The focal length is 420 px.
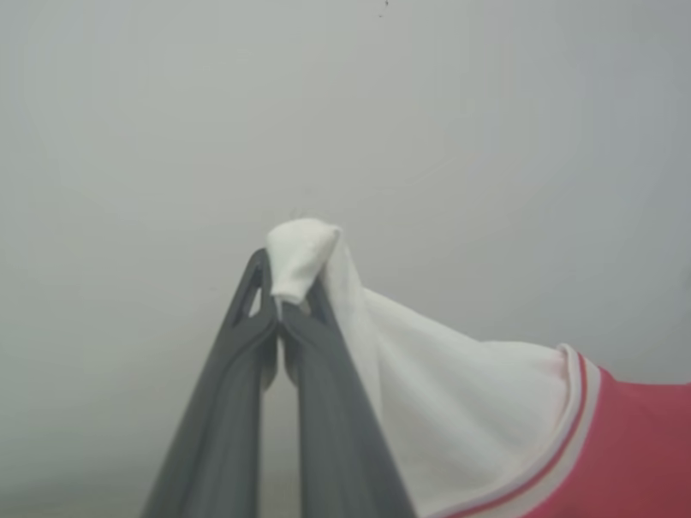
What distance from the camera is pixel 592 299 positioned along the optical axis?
27.67 inches

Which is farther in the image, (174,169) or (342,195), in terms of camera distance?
(342,195)

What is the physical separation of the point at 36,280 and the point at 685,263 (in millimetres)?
963

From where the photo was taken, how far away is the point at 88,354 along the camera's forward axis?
1.661 feet

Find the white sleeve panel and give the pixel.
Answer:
(456, 406)

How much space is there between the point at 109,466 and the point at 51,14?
0.57m

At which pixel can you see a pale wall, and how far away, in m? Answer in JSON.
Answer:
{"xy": [11, 104], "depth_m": 0.388}

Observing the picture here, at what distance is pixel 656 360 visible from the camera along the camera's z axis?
0.80 meters

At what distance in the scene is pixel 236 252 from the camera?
20.10 inches

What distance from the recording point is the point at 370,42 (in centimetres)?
47.0

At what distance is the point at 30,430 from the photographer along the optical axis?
20.52 inches

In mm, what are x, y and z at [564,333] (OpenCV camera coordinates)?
(345, 117, 710)

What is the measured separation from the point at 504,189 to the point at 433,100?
0.533 feet

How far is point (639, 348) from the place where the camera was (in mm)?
773

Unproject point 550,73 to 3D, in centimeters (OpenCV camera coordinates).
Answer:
(26.1, -23.8, 54.6)

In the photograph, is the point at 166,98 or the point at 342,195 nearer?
the point at 166,98

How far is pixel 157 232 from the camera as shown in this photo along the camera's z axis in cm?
47.6

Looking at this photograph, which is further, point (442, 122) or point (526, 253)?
point (526, 253)

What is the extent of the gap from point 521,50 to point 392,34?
171 mm
